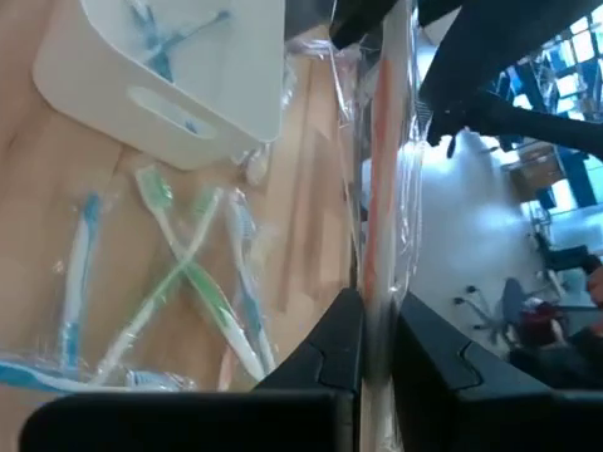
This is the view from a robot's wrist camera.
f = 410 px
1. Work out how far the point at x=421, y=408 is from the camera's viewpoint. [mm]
68 millimetres
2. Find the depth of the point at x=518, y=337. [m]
2.823 metres
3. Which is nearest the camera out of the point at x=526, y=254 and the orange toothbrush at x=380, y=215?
the orange toothbrush at x=380, y=215
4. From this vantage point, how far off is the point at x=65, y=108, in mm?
262 millimetres
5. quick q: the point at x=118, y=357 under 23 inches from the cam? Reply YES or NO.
YES
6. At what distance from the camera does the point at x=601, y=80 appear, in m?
3.857 metres
